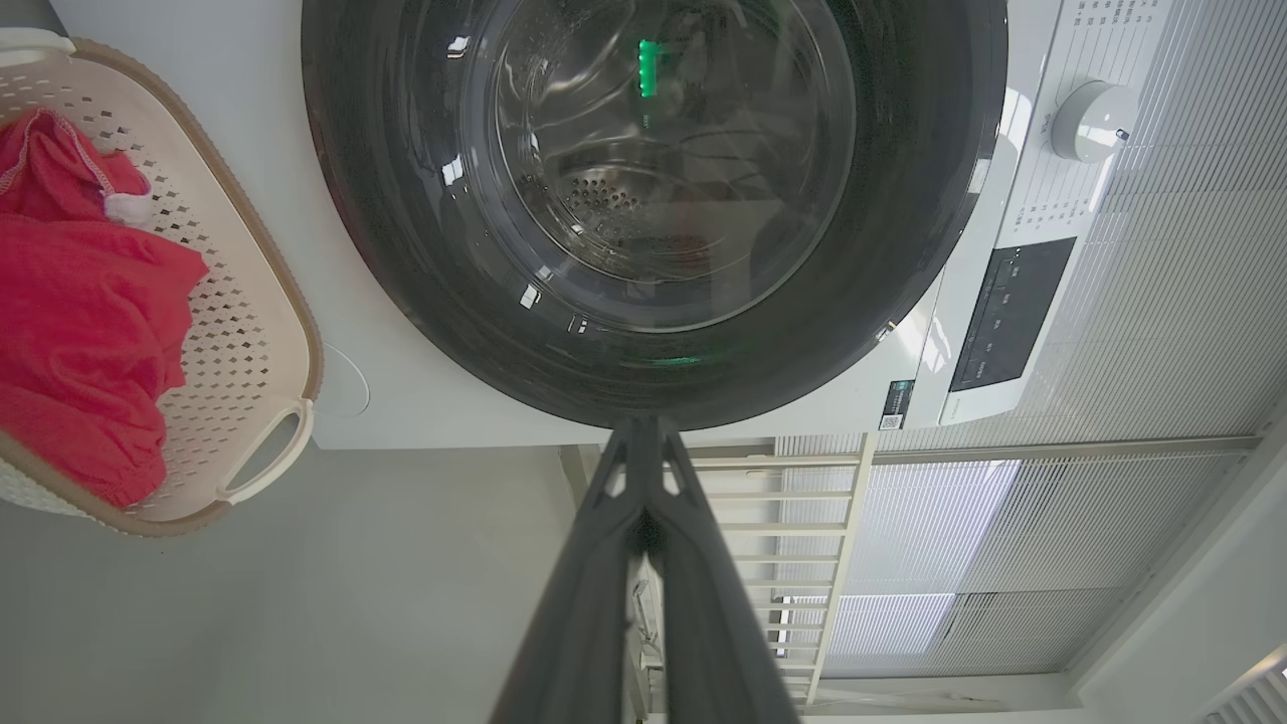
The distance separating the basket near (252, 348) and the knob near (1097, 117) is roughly 688 mm.
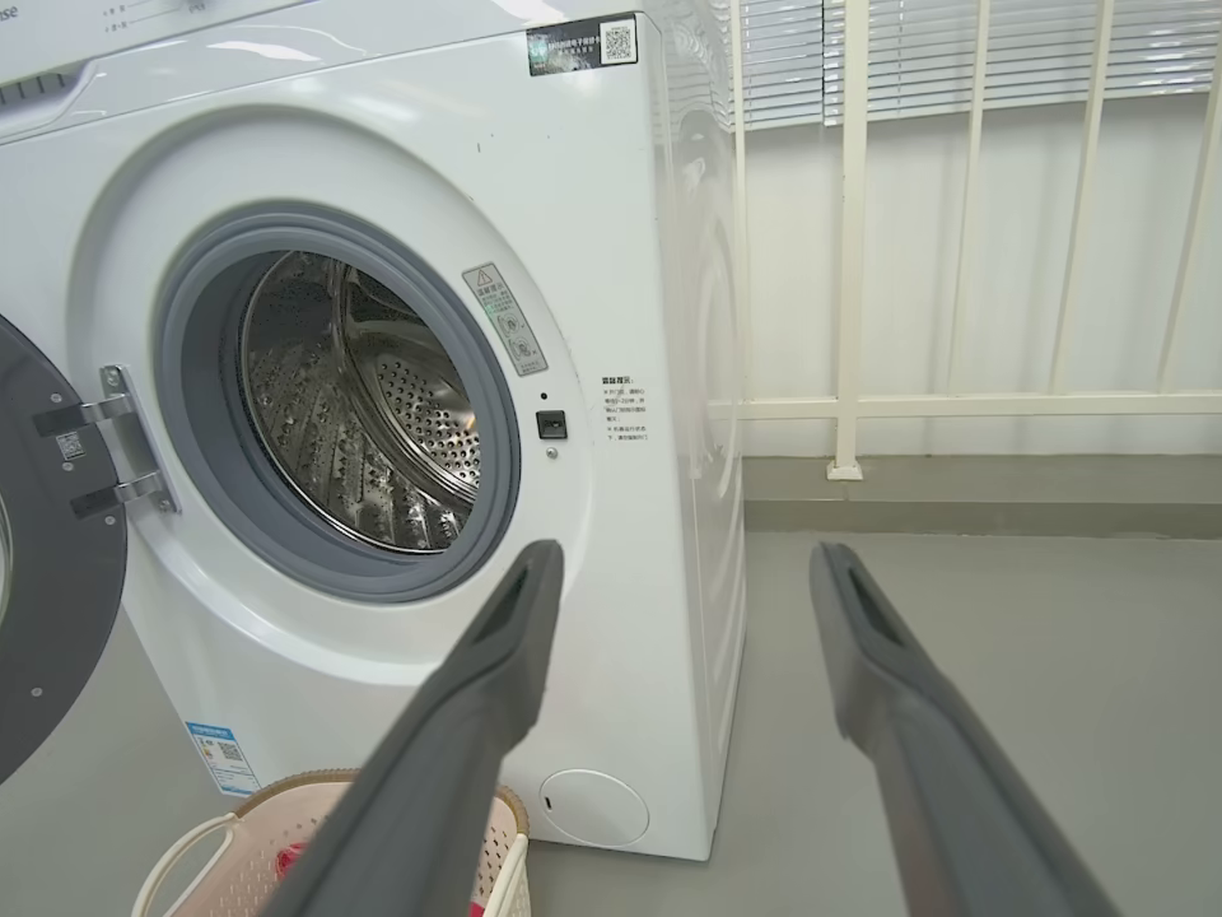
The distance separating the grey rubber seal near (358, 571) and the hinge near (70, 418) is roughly 256 mm.
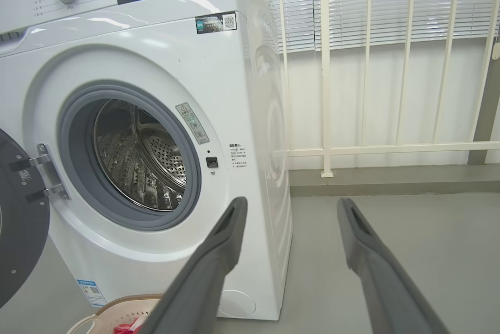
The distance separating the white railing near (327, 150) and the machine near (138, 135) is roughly 853 mm.
